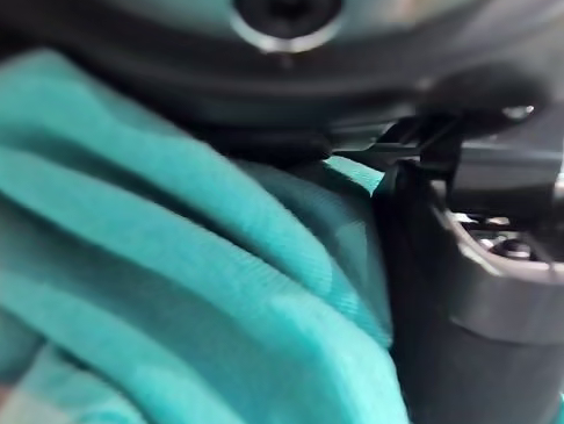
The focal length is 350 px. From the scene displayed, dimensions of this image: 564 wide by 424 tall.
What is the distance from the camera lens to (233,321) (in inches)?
2.08

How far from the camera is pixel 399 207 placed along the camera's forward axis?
0.065 meters

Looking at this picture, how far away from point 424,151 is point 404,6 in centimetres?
2.6

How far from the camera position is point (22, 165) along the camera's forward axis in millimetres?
54

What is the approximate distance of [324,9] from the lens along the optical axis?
0.044 meters

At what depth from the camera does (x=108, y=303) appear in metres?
0.052

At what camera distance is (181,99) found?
55 mm

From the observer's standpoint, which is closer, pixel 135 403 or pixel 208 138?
pixel 135 403

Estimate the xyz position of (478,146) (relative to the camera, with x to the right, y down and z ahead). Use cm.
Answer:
(3.0, -1.0, 5.3)

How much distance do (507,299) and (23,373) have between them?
2.83 inches

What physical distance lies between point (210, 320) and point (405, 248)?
36 mm

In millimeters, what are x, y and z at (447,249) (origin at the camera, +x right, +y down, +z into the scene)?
(25, 6, 52)

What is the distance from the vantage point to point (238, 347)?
0.173 ft

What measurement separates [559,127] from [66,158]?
0.077m

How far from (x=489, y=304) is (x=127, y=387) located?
5.3cm

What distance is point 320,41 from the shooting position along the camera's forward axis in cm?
4.7

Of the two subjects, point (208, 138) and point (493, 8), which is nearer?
point (493, 8)

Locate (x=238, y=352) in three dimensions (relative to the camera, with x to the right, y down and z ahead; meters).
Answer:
(-0.007, 0.022, 0.053)

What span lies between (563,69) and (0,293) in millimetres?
88

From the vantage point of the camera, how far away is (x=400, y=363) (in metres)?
0.059
